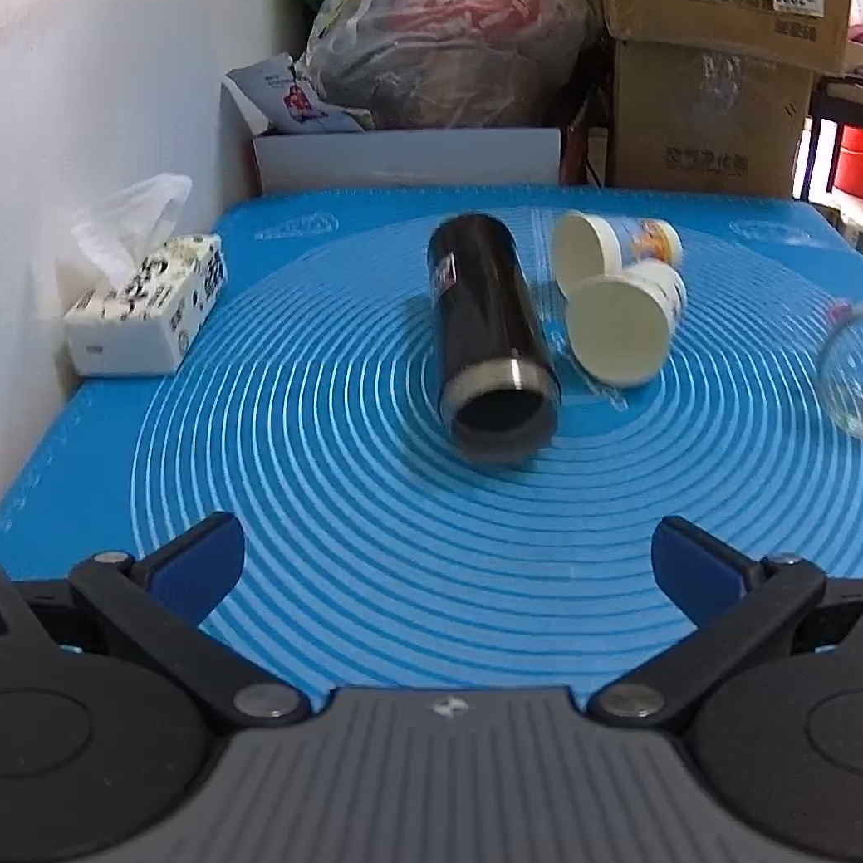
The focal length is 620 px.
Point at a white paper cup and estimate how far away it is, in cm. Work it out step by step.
Pixel: (622, 319)
Endpoints: (613, 275), (649, 380)
Apparent size = √((649 - 613)² + (380 - 275)²) = 111 px
Real size ≈ 6.9 cm
Depth = focal length × real size / apparent size = 620 × 6.9 / 111 = 38.5 cm
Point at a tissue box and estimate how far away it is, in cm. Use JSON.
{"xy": [138, 330], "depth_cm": 39.1}
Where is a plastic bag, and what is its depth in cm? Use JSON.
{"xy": [424, 37], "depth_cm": 65.7}
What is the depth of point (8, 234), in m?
0.340
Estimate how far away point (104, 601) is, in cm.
7.7
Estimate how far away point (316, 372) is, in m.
0.412
